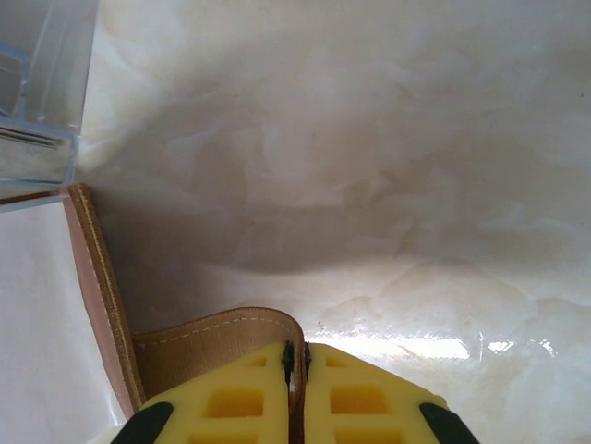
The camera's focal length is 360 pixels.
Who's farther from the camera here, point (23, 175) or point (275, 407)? Point (23, 175).
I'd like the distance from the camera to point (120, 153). 13.9 cm.
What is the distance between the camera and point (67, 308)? 13.0 cm.
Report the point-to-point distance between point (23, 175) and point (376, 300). 13.2 cm.
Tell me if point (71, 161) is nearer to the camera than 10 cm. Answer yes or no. No.
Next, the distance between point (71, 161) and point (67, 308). 5.8 cm.
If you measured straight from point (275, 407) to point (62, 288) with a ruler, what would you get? 10.4 cm.
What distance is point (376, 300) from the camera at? 12.6 cm.
